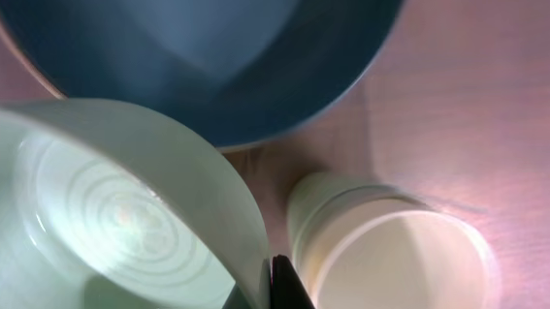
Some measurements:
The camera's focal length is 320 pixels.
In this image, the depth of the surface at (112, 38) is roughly 18.5 cm.
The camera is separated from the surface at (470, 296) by 14.8 cm.
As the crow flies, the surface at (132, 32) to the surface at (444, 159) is 25.1 cm.
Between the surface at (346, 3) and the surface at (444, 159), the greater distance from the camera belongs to the surface at (444, 159).
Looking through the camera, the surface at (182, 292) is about 12.9 cm away.
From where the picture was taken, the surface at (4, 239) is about 11.3 cm away.
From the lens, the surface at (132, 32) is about 19.1 cm away.
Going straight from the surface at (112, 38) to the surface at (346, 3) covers 13.9 cm.
